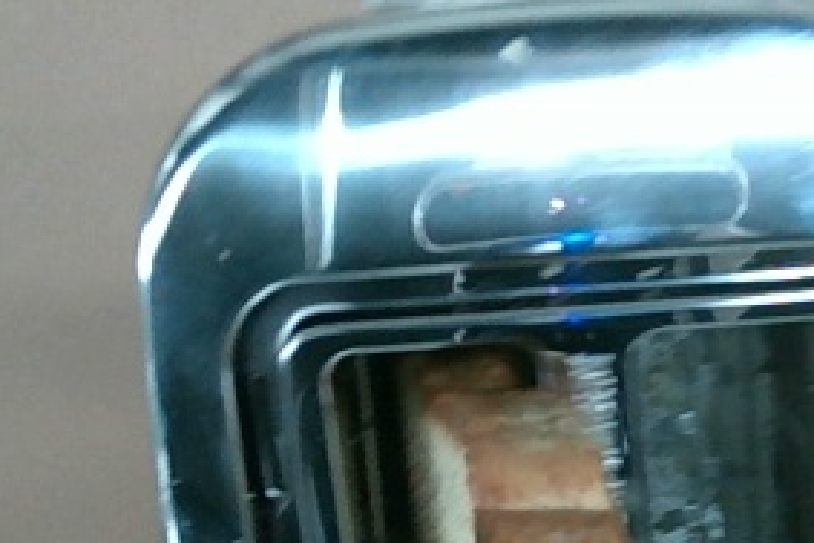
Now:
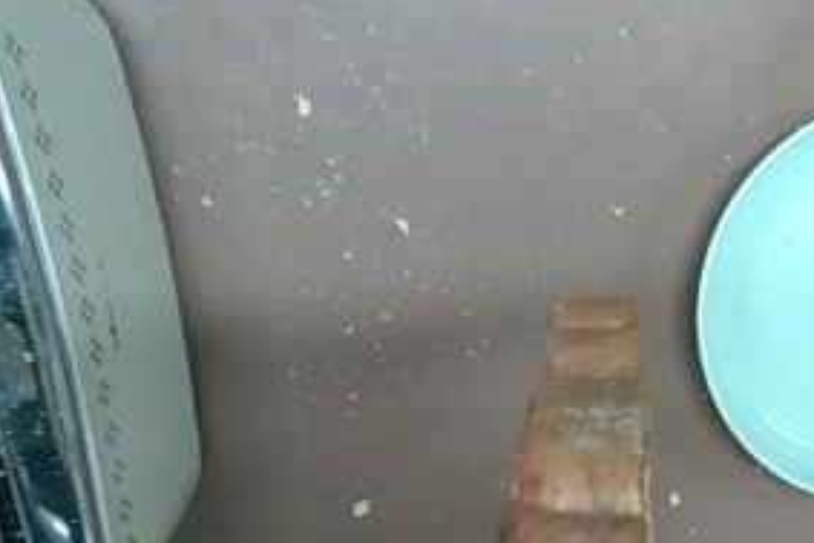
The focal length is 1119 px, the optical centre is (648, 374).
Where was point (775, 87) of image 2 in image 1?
out of view
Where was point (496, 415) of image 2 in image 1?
out of view
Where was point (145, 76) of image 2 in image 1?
out of view
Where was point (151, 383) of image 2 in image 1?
out of view
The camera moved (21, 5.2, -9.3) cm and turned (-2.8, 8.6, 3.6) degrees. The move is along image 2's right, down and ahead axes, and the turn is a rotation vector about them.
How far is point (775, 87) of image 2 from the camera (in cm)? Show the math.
In image 1: out of view, so can't triangulate
Depth ≈ 51.9 cm
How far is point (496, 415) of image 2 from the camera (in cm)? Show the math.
In image 1: out of view, so can't triangulate
Depth ≈ 52.8 cm
